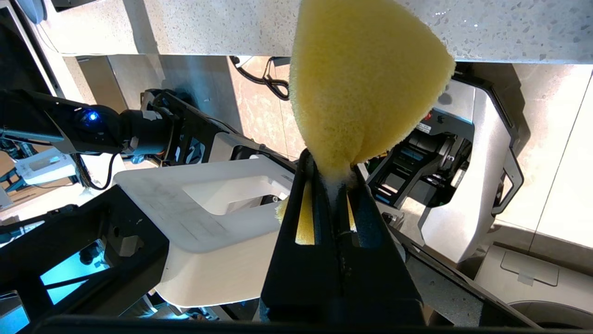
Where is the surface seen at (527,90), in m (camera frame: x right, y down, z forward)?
(0.862, -0.276, 1.107)

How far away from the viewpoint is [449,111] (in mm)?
1026

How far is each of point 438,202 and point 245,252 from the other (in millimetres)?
1114

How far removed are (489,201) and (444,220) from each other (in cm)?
18.4

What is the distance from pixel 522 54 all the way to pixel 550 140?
3.977 feet

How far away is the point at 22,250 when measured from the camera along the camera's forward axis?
0.243 metres

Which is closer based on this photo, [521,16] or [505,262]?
[521,16]

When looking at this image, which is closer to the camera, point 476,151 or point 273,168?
point 273,168

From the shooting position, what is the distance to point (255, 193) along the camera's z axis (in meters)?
0.463

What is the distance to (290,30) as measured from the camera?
0.322m

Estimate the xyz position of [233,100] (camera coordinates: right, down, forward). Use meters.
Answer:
(-0.591, -0.622, 2.891)

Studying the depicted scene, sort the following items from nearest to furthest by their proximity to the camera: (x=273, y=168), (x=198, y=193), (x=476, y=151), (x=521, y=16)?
(x=521, y=16) < (x=198, y=193) < (x=273, y=168) < (x=476, y=151)

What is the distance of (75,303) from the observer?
0.204m

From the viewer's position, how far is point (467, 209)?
112.2cm

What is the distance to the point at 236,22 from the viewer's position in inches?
14.64

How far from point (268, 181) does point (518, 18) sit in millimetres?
348

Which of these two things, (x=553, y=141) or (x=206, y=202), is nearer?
(x=206, y=202)

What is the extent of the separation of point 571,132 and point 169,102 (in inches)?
52.52

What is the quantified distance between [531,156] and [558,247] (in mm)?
409

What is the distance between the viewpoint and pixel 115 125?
55.7 cm

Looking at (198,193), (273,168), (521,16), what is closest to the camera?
(521,16)

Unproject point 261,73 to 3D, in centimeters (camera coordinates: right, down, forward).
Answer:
(-27.2, -72.9, 241.1)

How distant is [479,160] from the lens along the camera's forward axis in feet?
3.357
